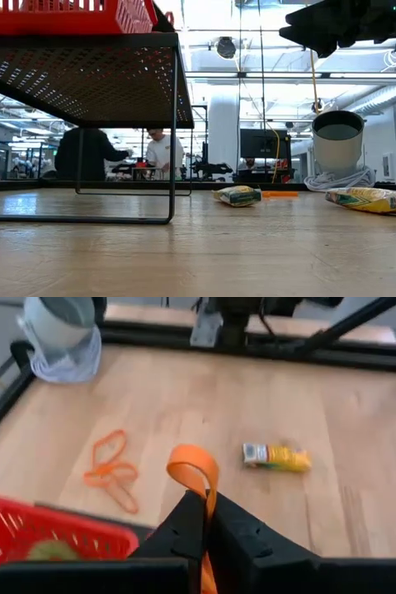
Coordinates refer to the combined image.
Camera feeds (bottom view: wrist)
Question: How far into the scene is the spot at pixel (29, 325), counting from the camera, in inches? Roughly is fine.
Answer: About 17 inches.

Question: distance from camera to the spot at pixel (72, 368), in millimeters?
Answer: About 501 millimeters.

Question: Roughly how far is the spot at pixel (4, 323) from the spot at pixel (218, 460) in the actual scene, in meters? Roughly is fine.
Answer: About 2.71 meters.

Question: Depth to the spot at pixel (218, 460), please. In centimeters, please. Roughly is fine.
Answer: About 42 centimeters.

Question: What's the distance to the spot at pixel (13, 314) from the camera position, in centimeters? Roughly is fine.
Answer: About 236 centimeters.

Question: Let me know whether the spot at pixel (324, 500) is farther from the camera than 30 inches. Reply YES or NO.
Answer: NO.

